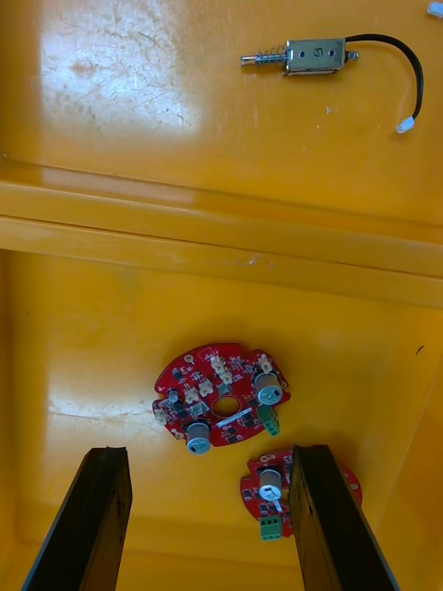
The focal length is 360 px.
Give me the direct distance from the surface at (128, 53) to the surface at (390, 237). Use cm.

16.8 cm.

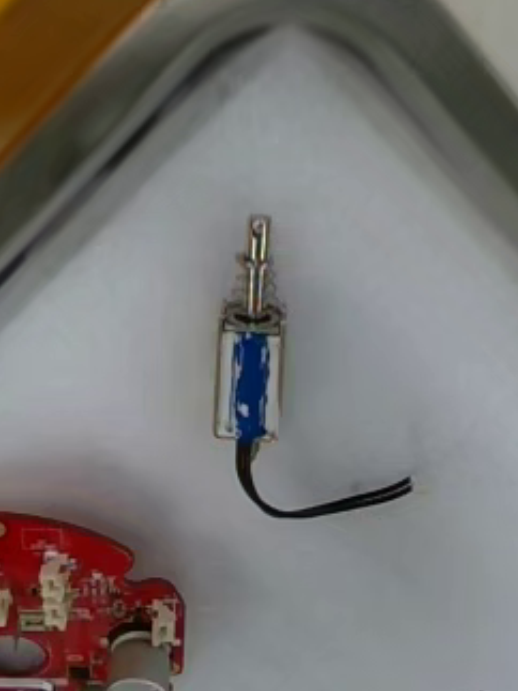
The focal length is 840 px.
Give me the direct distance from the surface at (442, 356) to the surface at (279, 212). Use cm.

5.7 cm.

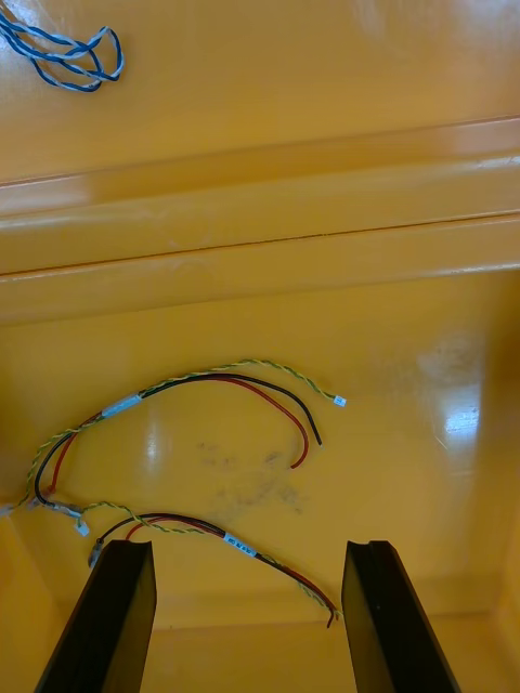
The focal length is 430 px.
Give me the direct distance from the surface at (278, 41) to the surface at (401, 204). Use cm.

8.2 cm.

